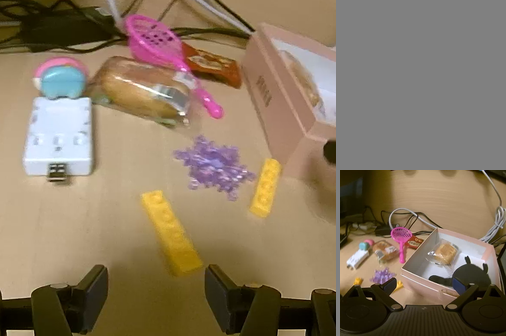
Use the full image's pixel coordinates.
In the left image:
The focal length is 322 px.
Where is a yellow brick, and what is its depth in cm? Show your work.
Position in the image: (170, 237)
Opposite edges: (157, 237), (181, 225)
Apparent size = √((181 - 157)² + (237 - 225)²) = 27 px
Real size ≈ 1.8 cm
Distance from the camera = focal length × real size / apparent size = 322 × 1.8 / 27 = 21.5 cm
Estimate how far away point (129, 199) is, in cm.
22.8
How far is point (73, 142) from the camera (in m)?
0.23
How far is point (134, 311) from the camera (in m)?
0.18
